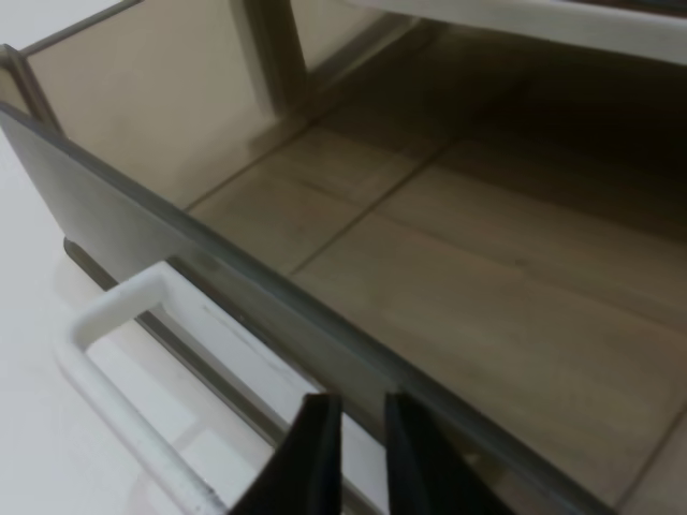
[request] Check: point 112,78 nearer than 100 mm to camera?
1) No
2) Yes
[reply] 1) No
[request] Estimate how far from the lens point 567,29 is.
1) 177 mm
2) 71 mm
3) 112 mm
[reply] 1) 177 mm
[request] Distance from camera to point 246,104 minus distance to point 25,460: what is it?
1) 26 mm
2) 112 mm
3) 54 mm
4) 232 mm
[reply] 2) 112 mm
